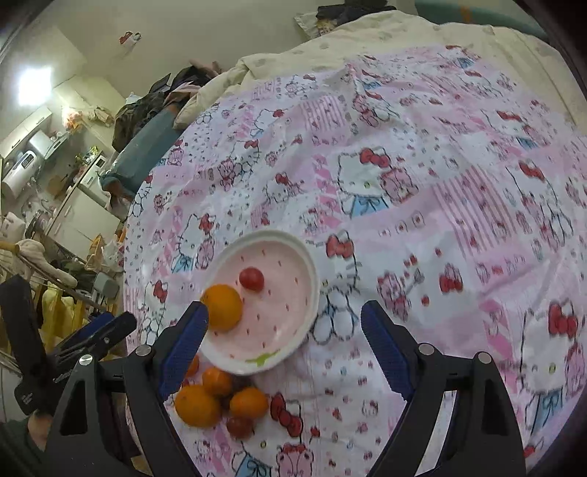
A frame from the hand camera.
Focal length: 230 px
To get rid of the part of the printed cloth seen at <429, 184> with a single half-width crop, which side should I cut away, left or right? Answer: right
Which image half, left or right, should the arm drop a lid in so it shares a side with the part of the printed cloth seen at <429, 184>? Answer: right
